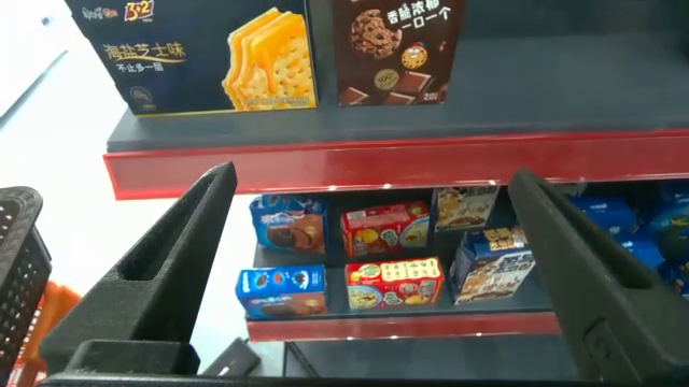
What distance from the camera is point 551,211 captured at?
0.331 feet

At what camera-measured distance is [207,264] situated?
10.2 cm

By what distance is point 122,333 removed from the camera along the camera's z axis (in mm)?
67

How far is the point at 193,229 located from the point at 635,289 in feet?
0.350

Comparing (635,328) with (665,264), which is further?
(665,264)

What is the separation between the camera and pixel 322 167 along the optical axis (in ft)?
0.942

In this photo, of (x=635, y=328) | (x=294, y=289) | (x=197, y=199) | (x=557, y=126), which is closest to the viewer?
(x=635, y=328)

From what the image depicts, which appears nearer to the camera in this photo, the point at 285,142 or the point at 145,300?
the point at 145,300

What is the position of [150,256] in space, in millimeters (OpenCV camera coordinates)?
(-47, 14, 85)

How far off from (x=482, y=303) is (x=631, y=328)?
56.7 centimetres

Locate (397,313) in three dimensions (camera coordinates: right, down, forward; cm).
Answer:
(9.0, 19.3, 59.0)

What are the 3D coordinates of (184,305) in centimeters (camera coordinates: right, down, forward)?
(-4.0, 2.7, 8.8)

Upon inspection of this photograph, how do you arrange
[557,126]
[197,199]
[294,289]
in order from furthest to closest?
[294,289], [557,126], [197,199]

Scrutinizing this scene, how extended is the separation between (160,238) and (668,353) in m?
0.112

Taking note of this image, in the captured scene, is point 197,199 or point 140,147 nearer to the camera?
point 197,199

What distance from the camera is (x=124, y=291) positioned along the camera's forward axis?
0.074 metres

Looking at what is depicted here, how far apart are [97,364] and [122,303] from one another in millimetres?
14

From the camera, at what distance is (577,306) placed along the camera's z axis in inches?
3.52

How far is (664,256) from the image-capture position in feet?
1.964

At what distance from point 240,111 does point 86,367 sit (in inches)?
10.42

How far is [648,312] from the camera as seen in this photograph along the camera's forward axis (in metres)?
0.073

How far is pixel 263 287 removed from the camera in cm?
53.8
